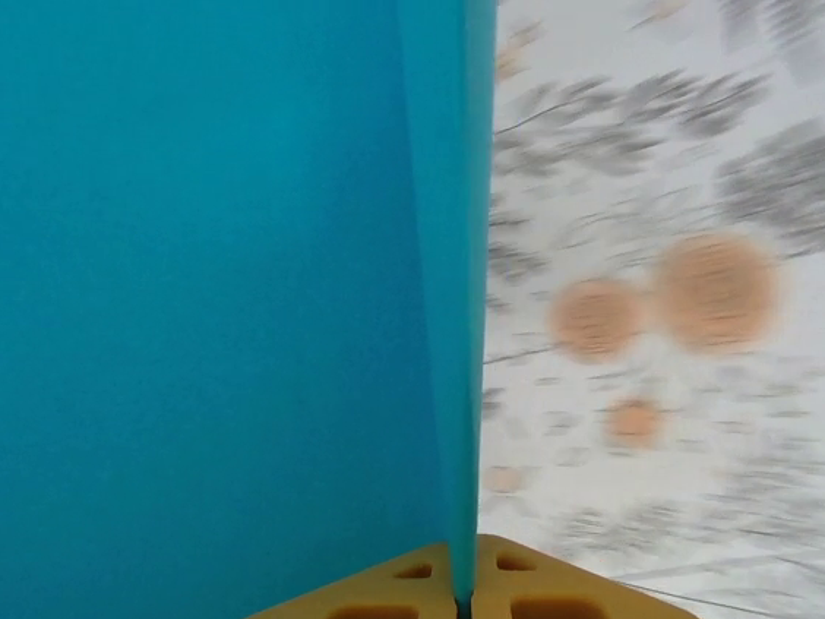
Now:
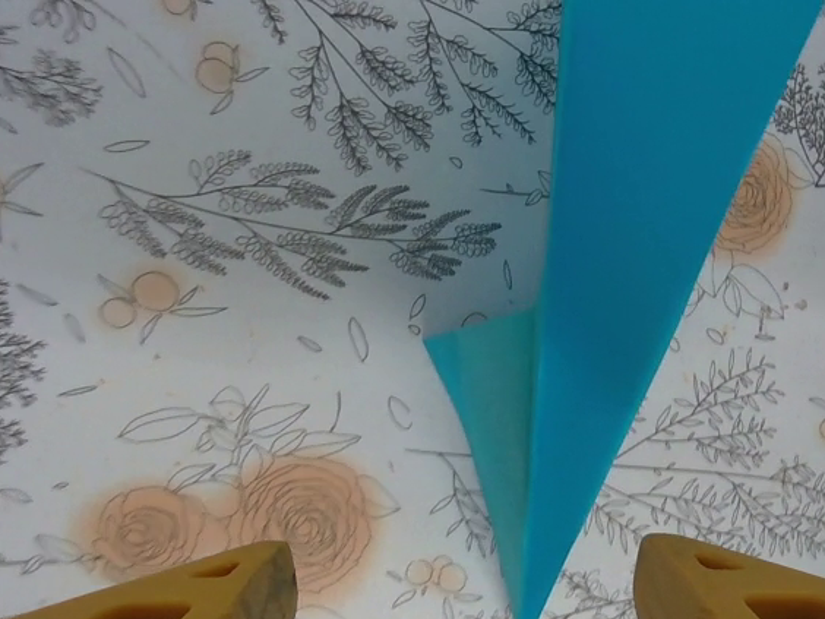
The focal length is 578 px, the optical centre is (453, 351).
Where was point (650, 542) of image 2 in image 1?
on the gripper
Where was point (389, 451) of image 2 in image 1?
hidden
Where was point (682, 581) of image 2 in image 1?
on the gripper
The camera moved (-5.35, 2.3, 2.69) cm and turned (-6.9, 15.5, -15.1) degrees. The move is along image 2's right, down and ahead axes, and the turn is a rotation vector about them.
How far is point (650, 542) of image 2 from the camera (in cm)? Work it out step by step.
Match in image 1: it moves with the camera, so can't triangulate
Depth ≈ 8.7 cm
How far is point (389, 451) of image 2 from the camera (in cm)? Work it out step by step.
Match in image 1: hidden, so can't triangulate
Depth ≈ 17.1 cm
